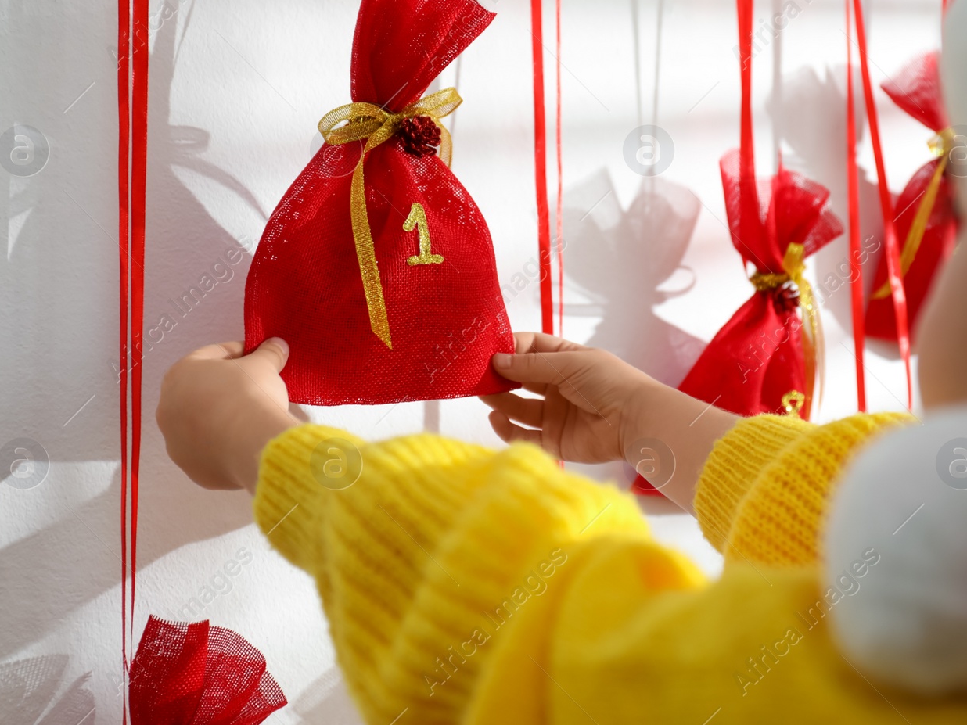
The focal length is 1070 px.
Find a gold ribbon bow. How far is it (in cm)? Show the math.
Location: (379, 134)
Edges: (372, 330), (386, 112)
Size in pixels = √((386 - 372)² + (330 - 112)²) = 218 px
Actual size ≈ 10.1 cm
Distance from the camera = focal length · actual size / size in pixels = 1070 · 10.1 / 218 = 49.6 cm
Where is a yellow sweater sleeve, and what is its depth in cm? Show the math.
Location: (778, 485)
Edges: (709, 540), (901, 412)
Size in pixels = √((901 - 709)² + (540 - 412)²) = 231 px
Actual size ≈ 8.2 cm
Distance from the camera = focal length · actual size / size in pixels = 1070 · 8.2 / 231 = 38.0 cm
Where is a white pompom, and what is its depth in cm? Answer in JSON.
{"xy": [961, 541], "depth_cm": 24.7}
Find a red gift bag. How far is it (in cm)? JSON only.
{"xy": [384, 224], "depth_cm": 49.8}
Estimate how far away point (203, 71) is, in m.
0.534
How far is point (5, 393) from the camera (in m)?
0.500
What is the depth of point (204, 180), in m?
0.537
